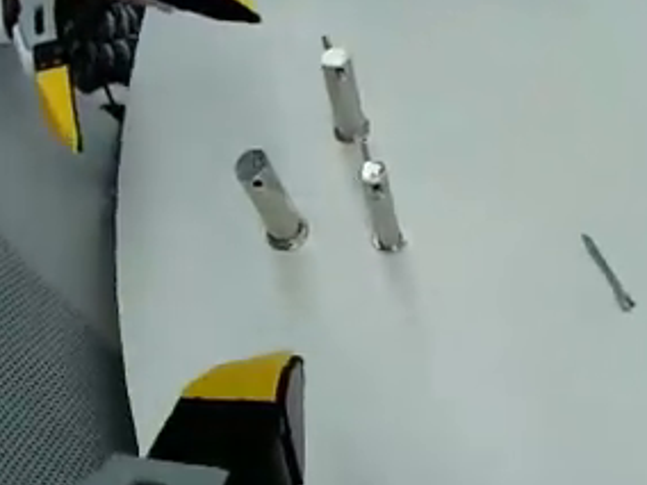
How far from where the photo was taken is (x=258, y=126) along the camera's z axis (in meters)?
0.356

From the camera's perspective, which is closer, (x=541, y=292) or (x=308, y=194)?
(x=541, y=292)

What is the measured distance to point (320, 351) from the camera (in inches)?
9.96

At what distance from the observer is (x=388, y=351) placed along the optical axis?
0.243 meters

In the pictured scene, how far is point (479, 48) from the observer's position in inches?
13.86

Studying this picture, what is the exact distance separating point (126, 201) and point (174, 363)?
0.139 meters

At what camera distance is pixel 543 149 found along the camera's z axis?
0.283 metres

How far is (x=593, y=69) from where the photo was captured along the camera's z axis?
312 millimetres

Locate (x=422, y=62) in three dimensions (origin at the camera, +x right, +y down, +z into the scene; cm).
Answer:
(7.4, -14.1, 35.6)

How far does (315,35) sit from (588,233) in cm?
29.4

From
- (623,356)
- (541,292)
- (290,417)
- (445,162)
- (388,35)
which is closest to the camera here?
(290,417)

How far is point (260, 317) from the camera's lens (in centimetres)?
27.2

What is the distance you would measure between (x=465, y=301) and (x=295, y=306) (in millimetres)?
93

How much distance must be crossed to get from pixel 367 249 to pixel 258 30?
27.2 centimetres

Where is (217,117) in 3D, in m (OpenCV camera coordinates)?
(-0.089, -0.094, 0.375)

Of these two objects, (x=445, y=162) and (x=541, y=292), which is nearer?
(x=541, y=292)

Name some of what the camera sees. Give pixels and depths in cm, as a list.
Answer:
- bare pin (267,196): 25.3 cm
- loose cotter pin (604,269): 22.9 cm

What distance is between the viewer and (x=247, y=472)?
81 mm
